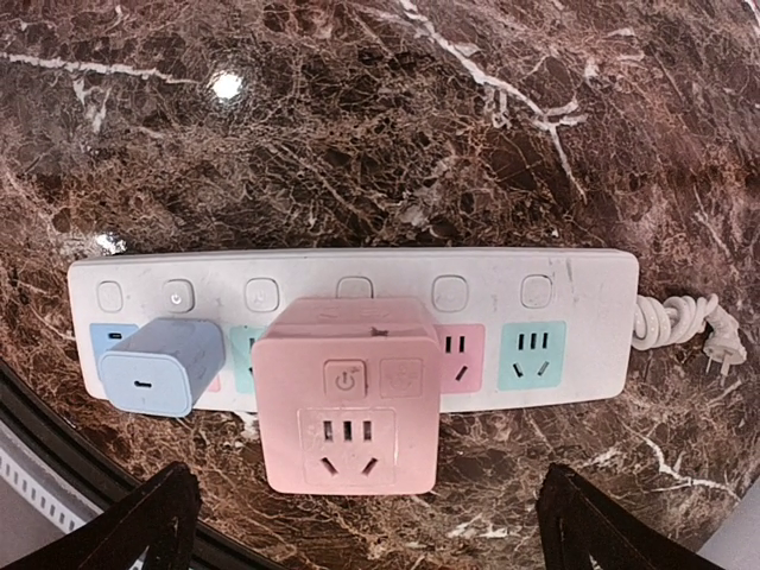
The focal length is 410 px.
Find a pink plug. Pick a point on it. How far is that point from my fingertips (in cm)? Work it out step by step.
Where the fingertips would meet: at (370, 492), depth ≈ 9.4 cm
Pink plug: at (347, 368), depth ≈ 12.0 cm
Forward = object depth - fingertip depth = 12.0 - 9.4 = 2.6 cm
Right of the fingertips ≈ -0.7 cm
Down from the fingertips ≈ -2.7 cm
Distance = √(forward² + right² + down²) = √(2.6² + (-0.7)² + (-2.7)²) = 3.8 cm
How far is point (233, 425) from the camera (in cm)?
22.1
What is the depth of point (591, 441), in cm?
22.4
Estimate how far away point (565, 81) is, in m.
0.188
